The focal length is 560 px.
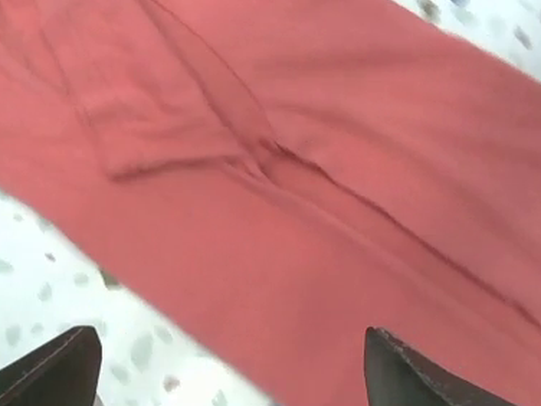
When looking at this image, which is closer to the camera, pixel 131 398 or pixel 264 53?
pixel 131 398

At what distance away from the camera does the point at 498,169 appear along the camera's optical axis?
1.146ft

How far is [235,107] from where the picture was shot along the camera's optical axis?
1.182 feet

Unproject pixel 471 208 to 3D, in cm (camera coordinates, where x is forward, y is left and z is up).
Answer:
(34.5, -12.3, -0.3)

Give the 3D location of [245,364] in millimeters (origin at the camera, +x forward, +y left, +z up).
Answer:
(330, 15, -97)

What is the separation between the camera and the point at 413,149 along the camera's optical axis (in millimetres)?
354

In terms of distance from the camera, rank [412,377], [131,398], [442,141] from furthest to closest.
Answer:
[442,141]
[131,398]
[412,377]

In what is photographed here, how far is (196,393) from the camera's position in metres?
0.33

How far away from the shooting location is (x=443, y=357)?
1.068ft

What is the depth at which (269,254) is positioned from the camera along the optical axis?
344mm

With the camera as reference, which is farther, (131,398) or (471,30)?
(471,30)

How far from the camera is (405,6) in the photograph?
0.38 m

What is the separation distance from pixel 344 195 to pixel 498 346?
0.13 m

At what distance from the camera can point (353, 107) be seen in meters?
0.36

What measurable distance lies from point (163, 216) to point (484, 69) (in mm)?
223

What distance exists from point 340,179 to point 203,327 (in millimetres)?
124

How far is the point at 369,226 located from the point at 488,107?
0.11 meters

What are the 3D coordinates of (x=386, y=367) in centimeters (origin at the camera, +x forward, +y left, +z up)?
(12.4, -2.6, -3.7)

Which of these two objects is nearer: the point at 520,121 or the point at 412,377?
the point at 412,377

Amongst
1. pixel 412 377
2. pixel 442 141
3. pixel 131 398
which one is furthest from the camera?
pixel 442 141

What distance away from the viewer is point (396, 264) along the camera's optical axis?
1.113ft

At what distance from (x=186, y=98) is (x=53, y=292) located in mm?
147

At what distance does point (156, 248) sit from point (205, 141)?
72 mm
